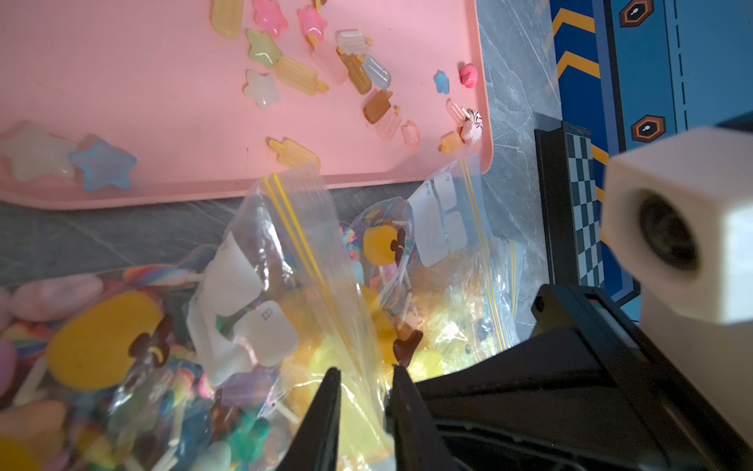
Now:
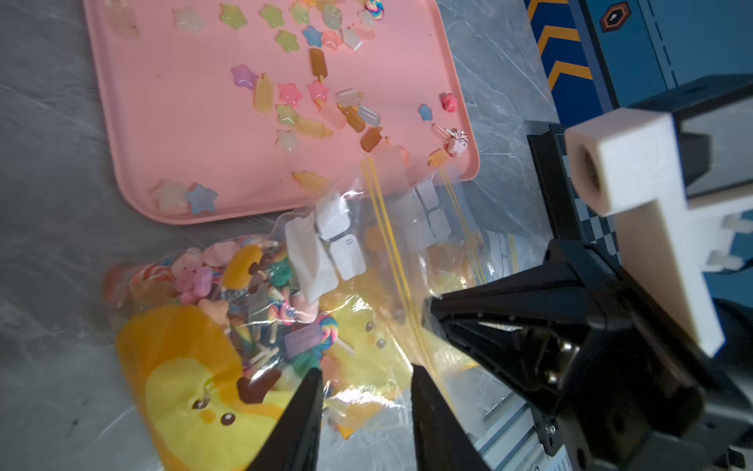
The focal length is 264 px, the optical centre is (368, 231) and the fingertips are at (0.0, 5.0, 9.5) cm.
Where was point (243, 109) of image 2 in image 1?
[194, 25]
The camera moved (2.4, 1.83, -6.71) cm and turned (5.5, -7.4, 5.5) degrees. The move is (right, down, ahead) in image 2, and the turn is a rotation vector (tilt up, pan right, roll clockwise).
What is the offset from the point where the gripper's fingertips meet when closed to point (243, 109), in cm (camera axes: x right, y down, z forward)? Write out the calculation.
Same point in image 1: (194, 25)
Lens distortion: small
Corrected for the turn = (194, 25) rotated by (-5.5, 7.4, -5.5) degrees = (233, 89)
Shift in y = 89 - 109 = -20 px
Pixels from centre = 89 - 231 = -142 px
Depth = (focal length × move down - pixels from centre × move ahead) / shift = (264 × 1.83 - (-142) × (-6.71)) / (-20) = (483.12 - 952.82) / (-20) = -469.7 / (-20) = 23.5 cm
Right of the camera ≈ -11.1 cm
Down from the camera ≈ -10.2 cm
Offset = (right, down, depth) - fingertips = (-11.1, -10.2, 23.5) - (0.0, 5.0, 9.5) = (-11.1, -15.2, 14.0) cm
Would the fingertips close on that exact spot? no
